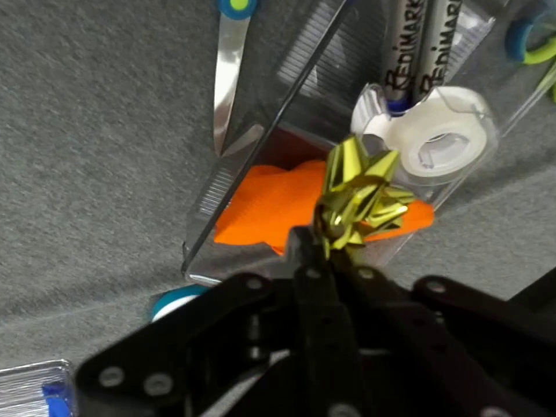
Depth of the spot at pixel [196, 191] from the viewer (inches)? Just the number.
11.7
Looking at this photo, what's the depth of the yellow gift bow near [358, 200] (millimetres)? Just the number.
154
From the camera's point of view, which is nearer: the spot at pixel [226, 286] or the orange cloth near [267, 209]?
spot at pixel [226, 286]
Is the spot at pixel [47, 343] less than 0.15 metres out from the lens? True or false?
False
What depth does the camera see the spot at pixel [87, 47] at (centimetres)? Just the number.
22.2
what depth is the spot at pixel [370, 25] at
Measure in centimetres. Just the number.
25.8
